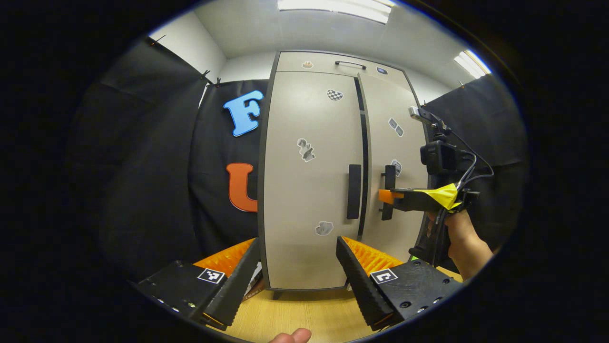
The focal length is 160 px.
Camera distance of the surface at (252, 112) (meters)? 1.315 m
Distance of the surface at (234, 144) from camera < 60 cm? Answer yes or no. No
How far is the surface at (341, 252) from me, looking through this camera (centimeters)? 13.1 cm
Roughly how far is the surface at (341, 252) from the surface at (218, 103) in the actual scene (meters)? 1.833 m
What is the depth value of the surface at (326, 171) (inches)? 17.8 in
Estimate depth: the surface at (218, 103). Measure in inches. 51.8 in
